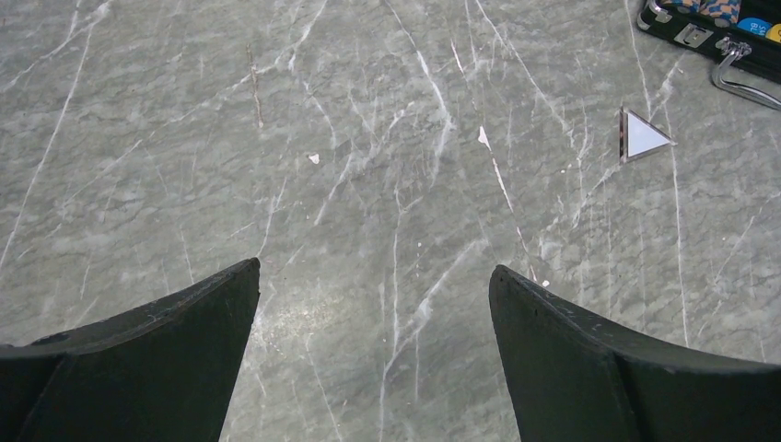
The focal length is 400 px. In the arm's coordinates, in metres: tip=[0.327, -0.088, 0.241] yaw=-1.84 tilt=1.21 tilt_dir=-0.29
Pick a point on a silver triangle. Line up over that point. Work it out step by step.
Silver triangle: at (641, 138)
Where the gripper would land: (365, 320)
Offset right in the picture ≈ 0.294 m
Offset up in the picture ≈ 0.198 m
Picture right, in the arm's axes = (cos(yaw), sin(yaw)) = (cos(-1.84), sin(-1.84)) = (-0.266, -0.964)
Picture up, in the arm's axes = (-sin(yaw), cos(yaw)) = (0.964, -0.266)
Move = offset right · picture right + offset up · picture up = 0.294 · (-0.266, -0.964) + 0.198 · (0.964, -0.266) = (0.113, -0.336) m
Target = tip + move = (0.327, -0.088) + (0.113, -0.336) = (0.440, -0.424) m
Distance to move = √(0.113² + (-0.336)²) = 0.354 m
Lined up before the move (within 0.02 m)? 0.354 ≥ 0.02, so no
